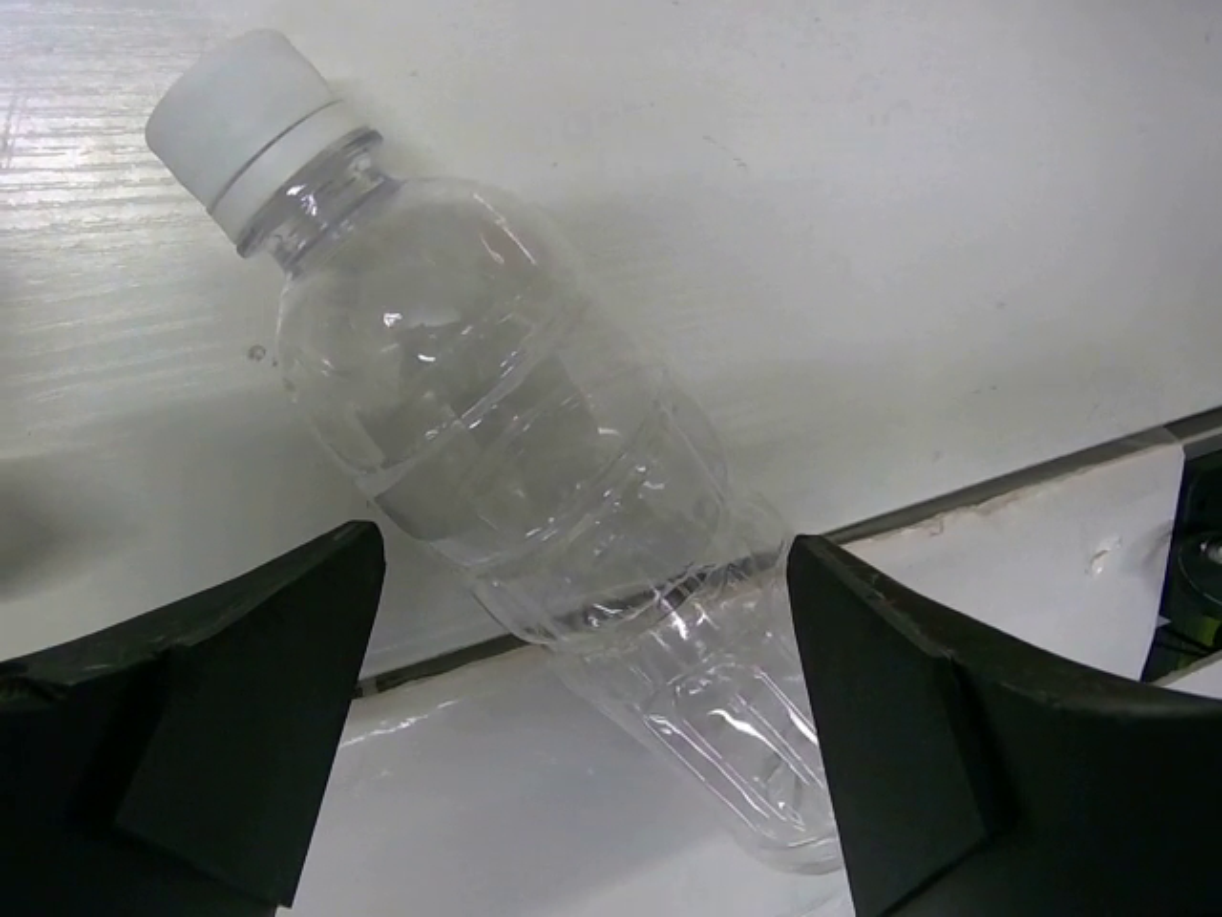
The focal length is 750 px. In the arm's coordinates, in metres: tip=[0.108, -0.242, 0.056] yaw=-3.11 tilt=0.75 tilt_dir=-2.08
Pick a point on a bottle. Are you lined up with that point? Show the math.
Bottle: at (455, 363)
Going straight down, the gripper lands at: (527, 504)
Gap right in the image ≈ -0.015 m
Gap up in the image ≈ 0.033 m
Image right, in the arm's axes = (cos(yaw), sin(yaw)) = (cos(-3.11), sin(-3.11)) = (-1.000, -0.032)
Image up, in the arm's axes = (-sin(yaw), cos(yaw)) = (0.032, -1.000)
Move = gap right × image right + gap up × image up = -0.015 × (-1.000, -0.032) + 0.033 × (0.032, -1.000) = (0.016, -0.033) m
New position = tip + move = (0.108, -0.242) + (0.016, -0.033) = (0.124, -0.275) m
Length of the move = √(0.016² + (-0.033)²) = 0.037 m
Lined up (within 0.02 m)? 0.037 ≥ 0.02, so no
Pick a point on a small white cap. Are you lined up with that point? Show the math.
Small white cap: at (252, 113)
Going straight down, the gripper lands at: (527, 504)
Gap right in the image ≈ -0.051 m
Gap up in the image ≈ 0.083 m
Image right, in the arm's axes = (cos(yaw), sin(yaw)) = (cos(-3.11), sin(-3.11)) = (-1.000, -0.032)
Image up, in the arm's axes = (-sin(yaw), cos(yaw)) = (0.032, -1.000)
Move = gap right × image right + gap up × image up = -0.051 × (-1.000, -0.032) + 0.083 × (0.032, -1.000) = (0.054, -0.081) m
New position = tip + move = (0.108, -0.242) + (0.054, -0.081) = (0.162, -0.323) m
Length of the move = √(0.054² + (-0.081)²) = 0.097 m
Lined up (within 0.02 m)? 0.097 ≥ 0.02, so no
